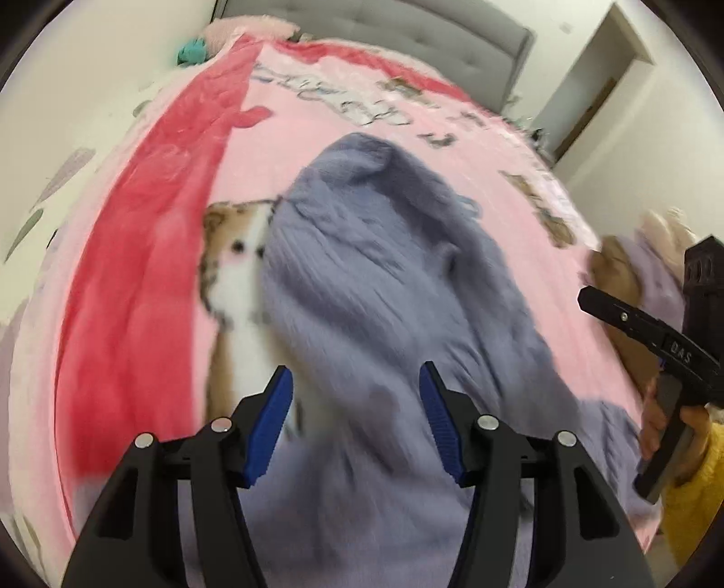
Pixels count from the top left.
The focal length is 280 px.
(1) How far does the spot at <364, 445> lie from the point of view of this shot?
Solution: 0.141 m
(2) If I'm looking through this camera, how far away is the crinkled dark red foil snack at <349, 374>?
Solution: not in frame
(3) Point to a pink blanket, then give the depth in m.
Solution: <316, 126>, 0.349 m
